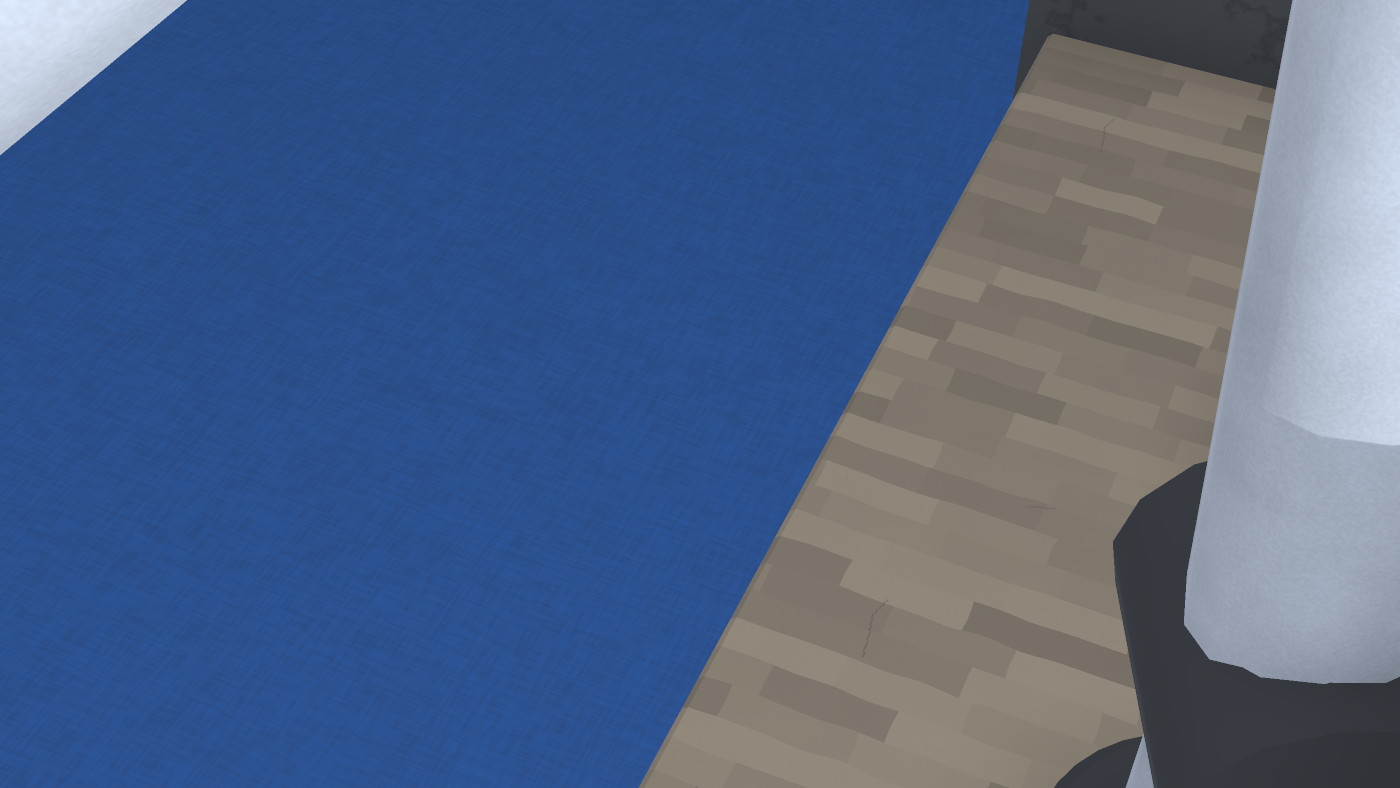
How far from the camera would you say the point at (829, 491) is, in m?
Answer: 0.564
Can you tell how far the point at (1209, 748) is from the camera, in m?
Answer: 0.343
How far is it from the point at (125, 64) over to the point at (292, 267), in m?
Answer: 0.470
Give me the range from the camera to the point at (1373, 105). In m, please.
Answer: 0.253
